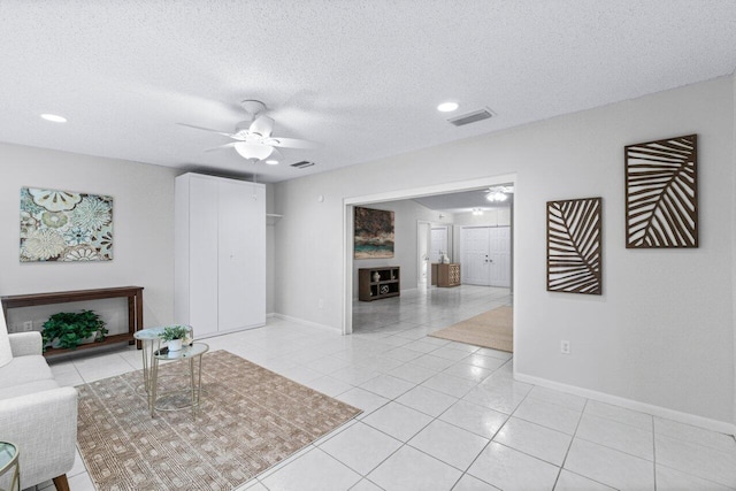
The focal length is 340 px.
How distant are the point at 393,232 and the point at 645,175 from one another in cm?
654

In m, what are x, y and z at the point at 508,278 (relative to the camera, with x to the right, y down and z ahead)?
(4.31, 1.02, 10.40)

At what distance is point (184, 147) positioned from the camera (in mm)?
4051

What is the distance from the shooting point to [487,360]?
3.88m

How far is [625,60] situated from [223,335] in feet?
17.5

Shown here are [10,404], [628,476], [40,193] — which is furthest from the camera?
[40,193]

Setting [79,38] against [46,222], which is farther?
[46,222]

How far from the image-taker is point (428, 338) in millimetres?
4781

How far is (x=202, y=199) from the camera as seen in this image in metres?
4.82

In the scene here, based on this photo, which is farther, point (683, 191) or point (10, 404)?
point (683, 191)

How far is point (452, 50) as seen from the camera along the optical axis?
205 centimetres

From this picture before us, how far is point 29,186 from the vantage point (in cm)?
391

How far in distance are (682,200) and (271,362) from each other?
3984 mm

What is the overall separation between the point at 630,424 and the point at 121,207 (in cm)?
592

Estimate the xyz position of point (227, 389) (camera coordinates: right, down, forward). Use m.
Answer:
(-1.28, 1.31, 3.09)

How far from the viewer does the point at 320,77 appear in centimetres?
238

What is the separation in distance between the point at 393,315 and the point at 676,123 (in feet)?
15.8

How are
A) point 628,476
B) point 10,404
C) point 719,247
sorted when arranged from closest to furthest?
point 10,404
point 628,476
point 719,247

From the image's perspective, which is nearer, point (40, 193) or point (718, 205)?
point (718, 205)

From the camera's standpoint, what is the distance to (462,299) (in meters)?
8.23

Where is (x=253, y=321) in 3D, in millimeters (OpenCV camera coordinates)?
(-1812, 1202, 5379)

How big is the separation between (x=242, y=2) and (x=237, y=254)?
4.01 metres

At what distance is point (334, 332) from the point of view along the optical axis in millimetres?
5105
